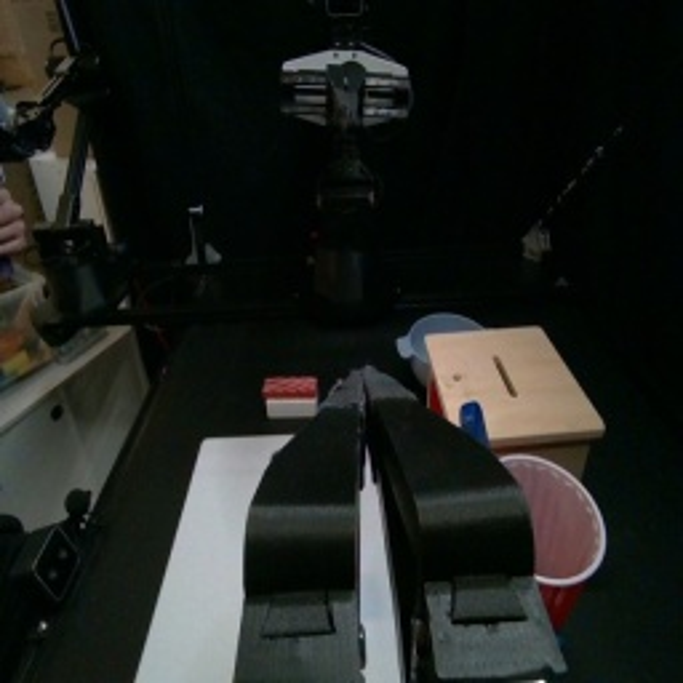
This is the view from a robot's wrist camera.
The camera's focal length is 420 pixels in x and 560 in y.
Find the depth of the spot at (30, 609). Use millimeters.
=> Around 386 mm
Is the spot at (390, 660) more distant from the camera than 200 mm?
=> Yes
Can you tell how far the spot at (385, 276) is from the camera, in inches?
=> Around 33 in
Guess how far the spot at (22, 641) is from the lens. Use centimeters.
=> Around 37 cm
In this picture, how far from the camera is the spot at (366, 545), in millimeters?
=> Around 434 mm
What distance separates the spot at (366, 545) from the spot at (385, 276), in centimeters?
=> Around 47 cm
